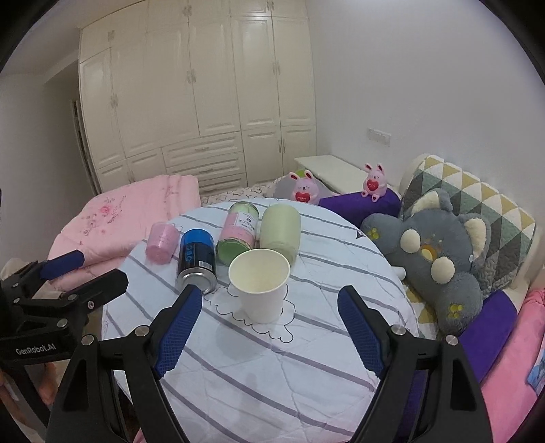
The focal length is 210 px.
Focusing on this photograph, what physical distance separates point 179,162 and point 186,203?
36.14 inches

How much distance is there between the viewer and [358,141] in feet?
4.610

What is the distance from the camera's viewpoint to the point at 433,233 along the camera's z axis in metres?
0.587

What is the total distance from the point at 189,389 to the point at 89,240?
36.62 inches

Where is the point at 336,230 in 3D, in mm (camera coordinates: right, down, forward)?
(147, -7, 440)

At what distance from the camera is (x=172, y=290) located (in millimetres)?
330

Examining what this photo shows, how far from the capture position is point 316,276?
339 millimetres

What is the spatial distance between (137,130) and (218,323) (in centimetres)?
202.9

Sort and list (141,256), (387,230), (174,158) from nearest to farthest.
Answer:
(141,256)
(387,230)
(174,158)

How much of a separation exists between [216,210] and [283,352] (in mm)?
414

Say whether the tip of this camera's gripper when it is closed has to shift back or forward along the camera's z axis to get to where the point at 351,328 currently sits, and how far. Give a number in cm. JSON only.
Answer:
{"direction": "back", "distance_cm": 3.7}

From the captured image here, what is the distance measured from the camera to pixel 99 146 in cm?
144.4

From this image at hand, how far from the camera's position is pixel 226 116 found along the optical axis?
5.631 feet

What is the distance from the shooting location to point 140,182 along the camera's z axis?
4.485 feet

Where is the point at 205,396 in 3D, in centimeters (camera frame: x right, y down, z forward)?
(-7.4, 19.0, 18.2)

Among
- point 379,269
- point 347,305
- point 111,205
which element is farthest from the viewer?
point 111,205

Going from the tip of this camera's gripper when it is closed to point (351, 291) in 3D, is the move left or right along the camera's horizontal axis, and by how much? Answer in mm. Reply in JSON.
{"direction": "right", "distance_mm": 42}

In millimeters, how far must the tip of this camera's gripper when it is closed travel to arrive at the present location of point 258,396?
156

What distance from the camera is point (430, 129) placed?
754 mm

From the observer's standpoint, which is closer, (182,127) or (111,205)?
(111,205)

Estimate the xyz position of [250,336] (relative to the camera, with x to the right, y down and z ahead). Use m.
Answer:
(-0.025, 0.137, 0.257)

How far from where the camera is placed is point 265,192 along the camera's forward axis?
162.9 cm

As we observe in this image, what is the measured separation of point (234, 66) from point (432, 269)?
205.8 centimetres

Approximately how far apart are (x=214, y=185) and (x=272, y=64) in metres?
1.363

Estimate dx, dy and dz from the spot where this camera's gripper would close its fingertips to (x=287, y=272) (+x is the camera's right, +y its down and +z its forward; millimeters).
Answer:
(21, 8, 108)

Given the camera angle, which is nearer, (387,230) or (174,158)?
(387,230)

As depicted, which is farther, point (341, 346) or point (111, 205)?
point (111, 205)
